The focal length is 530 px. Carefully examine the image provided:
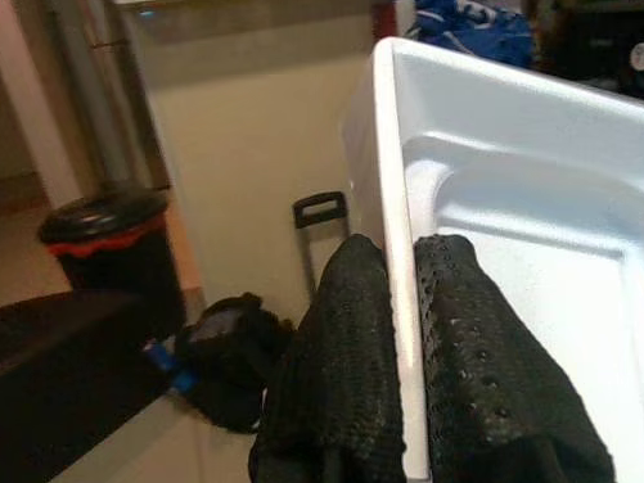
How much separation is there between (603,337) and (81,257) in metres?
1.275

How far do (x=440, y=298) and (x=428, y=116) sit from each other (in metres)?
0.067

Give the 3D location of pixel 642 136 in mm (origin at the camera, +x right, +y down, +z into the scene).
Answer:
(87, -29, 137)

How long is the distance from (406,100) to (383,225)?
1.74 inches

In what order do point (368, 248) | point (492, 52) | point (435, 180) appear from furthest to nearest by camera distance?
point (492, 52) → point (435, 180) → point (368, 248)

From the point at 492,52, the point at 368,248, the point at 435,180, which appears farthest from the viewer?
the point at 492,52

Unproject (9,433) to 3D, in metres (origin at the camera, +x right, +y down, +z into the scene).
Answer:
(-0.548, 0.337, 0.975)

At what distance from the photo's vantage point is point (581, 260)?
0.490 feet

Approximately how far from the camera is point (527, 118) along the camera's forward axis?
129 millimetres

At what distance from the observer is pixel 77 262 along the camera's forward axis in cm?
126.0

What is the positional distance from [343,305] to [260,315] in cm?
98.6

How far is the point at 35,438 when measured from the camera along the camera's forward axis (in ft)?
3.287

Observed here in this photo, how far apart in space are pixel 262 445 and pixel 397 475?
0.017 m

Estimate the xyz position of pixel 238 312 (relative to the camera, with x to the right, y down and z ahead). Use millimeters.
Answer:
(-162, 139, 1051)

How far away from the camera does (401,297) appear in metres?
0.080

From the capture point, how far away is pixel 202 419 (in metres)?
1.120

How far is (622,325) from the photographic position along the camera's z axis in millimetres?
146

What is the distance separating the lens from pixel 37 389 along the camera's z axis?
995mm

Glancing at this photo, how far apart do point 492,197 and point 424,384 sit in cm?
8.4

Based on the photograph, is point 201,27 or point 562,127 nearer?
point 562,127

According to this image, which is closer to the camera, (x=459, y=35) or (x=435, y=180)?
(x=435, y=180)

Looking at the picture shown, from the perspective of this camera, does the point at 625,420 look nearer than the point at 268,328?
Yes

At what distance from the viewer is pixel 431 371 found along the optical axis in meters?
0.067
